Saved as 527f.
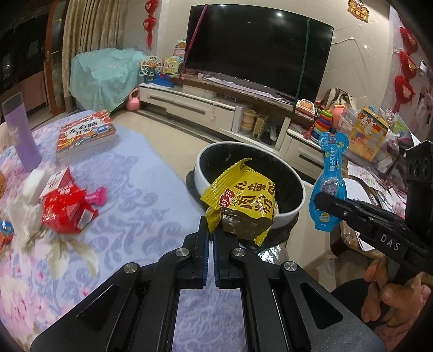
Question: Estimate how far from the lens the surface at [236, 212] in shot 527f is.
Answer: approximately 9.4 cm

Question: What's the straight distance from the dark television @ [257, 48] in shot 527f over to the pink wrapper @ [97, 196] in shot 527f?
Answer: approximately 135.0 cm

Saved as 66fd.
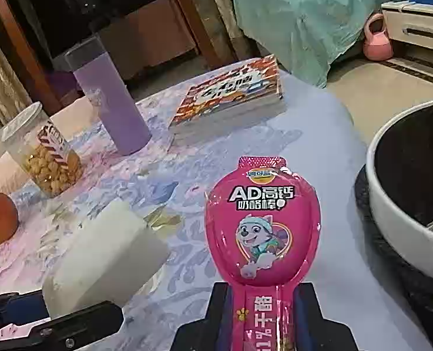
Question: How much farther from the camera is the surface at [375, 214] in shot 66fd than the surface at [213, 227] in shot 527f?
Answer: 10.7 cm

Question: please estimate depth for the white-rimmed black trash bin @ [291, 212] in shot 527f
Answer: approximately 20.8 cm

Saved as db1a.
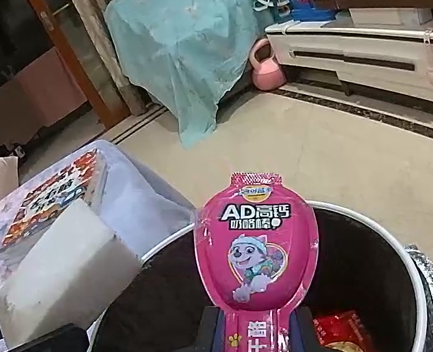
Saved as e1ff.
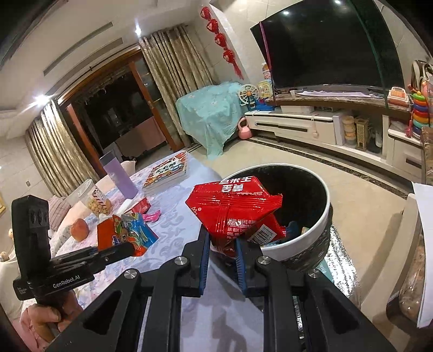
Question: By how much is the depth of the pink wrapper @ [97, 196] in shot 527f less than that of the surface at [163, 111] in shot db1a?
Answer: 230.6 cm

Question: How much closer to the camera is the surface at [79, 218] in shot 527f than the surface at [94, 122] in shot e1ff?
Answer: 254.5 cm

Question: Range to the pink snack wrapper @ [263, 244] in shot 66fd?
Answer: approximately 12.4 cm

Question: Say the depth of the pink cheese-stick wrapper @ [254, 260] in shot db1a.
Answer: approximately 12.5 cm

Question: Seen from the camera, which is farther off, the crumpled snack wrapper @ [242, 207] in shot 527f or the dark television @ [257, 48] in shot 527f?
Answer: the dark television

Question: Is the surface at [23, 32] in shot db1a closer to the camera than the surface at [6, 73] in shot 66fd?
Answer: no

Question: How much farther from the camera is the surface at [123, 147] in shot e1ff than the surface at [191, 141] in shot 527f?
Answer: 207.9 cm

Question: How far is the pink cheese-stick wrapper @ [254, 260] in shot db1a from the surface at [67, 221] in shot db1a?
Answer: approximately 10.8 cm

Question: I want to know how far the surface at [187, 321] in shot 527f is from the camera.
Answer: approximately 12.8 cm

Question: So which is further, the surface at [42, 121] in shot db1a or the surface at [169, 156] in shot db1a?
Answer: the surface at [42, 121] in shot db1a

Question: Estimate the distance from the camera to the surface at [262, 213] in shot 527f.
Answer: approximately 9.6 cm

